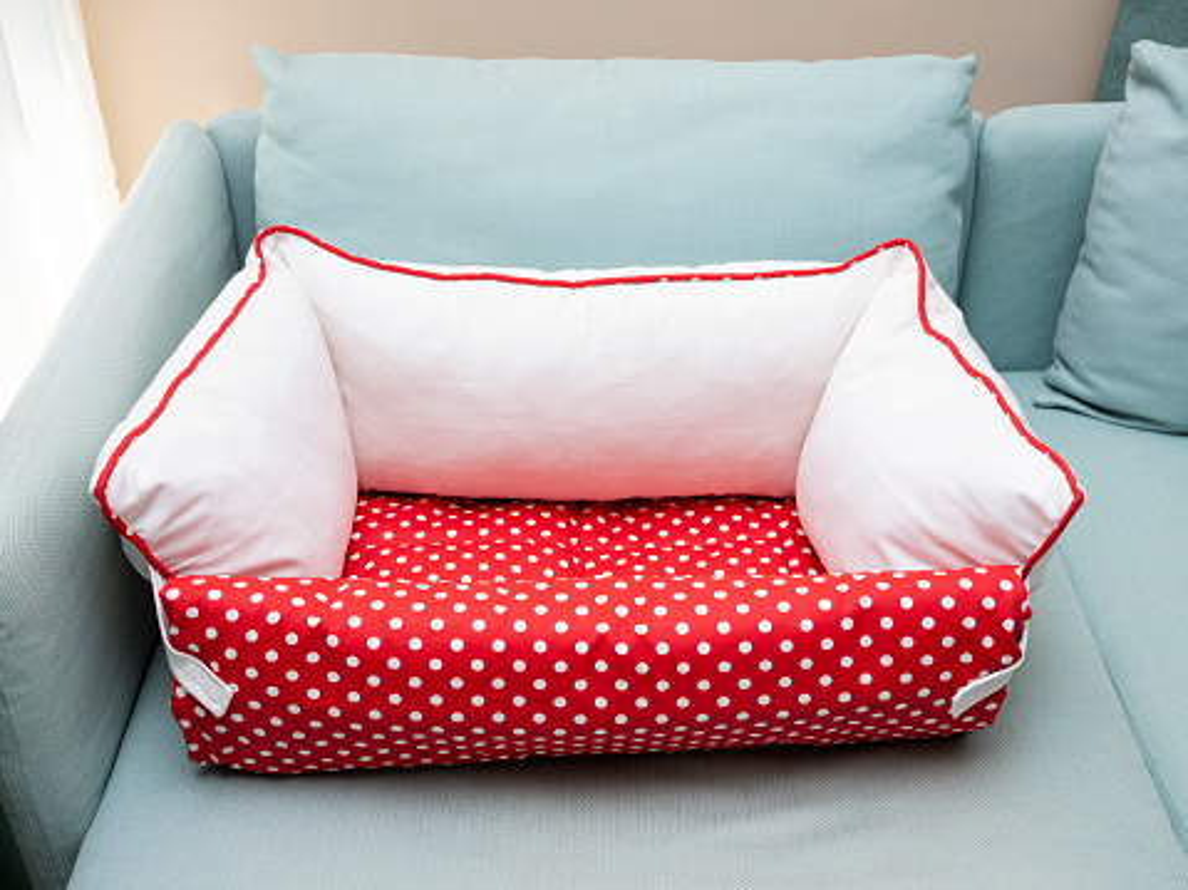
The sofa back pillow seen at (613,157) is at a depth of 141 cm.
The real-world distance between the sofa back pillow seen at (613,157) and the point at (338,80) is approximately 24 cm.
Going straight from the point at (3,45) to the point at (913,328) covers 85 cm.
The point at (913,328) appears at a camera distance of 129 cm.
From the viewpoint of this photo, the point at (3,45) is 149 cm away.
